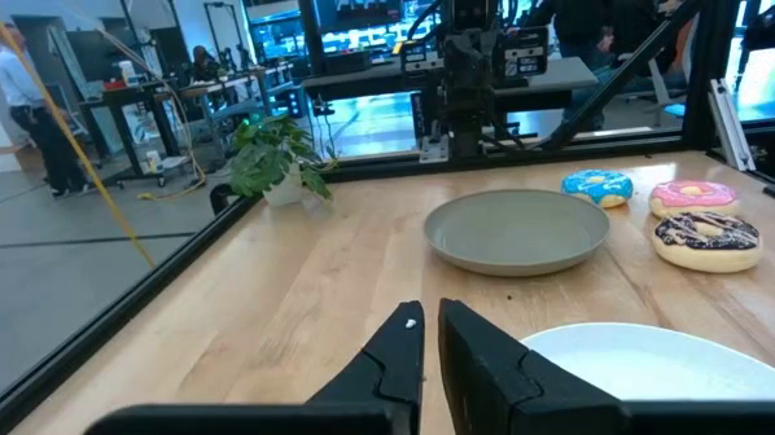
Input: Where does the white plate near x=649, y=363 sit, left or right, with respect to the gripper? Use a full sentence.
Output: The lateral correction needed for the white plate near x=649, y=363 is to the right.
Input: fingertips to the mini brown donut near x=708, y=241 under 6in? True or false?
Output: False
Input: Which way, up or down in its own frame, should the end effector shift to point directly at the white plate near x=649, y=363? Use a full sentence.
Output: For pointing at the white plate near x=649, y=363, the required vertical shift in the tool frame is down.
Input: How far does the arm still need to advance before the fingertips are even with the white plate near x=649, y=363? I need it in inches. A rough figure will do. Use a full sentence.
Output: In the gripper's forward direction, the gap from the tips to the white plate near x=649, y=363 measures 5in.
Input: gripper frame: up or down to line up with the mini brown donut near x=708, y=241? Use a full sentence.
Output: To aim directly at the mini brown donut near x=708, y=241, the end effector must shift, in its own frame, down.
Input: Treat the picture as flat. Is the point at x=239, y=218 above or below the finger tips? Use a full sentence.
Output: The point at x=239, y=218 appears above the finger tips in the picture.
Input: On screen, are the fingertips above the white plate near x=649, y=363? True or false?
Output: True.
